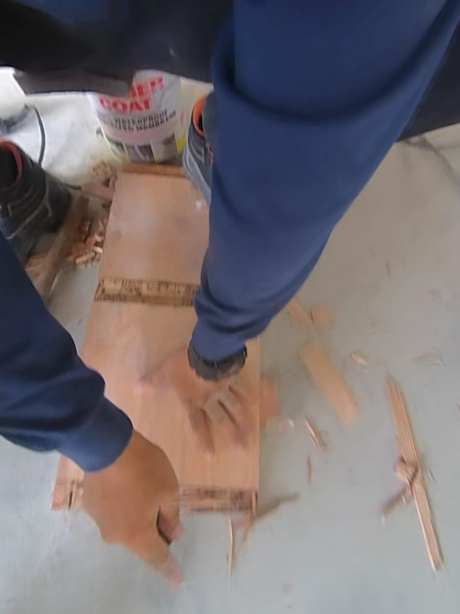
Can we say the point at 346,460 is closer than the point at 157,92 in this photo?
Yes

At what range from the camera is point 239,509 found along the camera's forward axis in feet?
1.318

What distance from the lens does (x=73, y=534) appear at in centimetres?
40.1

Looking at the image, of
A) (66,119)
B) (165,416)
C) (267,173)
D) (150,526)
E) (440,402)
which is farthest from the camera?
(66,119)

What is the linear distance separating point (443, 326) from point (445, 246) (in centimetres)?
16.8

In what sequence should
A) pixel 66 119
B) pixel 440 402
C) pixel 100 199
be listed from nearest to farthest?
pixel 440 402 → pixel 100 199 → pixel 66 119

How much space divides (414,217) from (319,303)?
0.899ft

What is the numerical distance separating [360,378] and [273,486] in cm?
21.2

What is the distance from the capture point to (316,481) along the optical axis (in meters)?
0.425

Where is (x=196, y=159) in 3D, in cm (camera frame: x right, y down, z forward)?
(-5.3, -23.5, 47.3)

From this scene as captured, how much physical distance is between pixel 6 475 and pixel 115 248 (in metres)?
0.368

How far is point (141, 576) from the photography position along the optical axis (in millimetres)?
389

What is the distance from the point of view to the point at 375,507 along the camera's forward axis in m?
0.418

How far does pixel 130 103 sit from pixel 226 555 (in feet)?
2.245

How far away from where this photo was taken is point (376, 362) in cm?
48.8

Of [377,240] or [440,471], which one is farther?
[377,240]

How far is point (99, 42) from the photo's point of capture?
0.951ft

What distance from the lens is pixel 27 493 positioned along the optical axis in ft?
1.352

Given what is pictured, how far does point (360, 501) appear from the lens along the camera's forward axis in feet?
1.374

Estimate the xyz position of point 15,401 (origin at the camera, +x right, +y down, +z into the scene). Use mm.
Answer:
(-151, 67, 209)

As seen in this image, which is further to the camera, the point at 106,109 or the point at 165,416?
the point at 106,109

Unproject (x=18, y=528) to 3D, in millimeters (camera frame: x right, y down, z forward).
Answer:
(-284, 297, 397)

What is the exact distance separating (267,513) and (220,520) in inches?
2.61
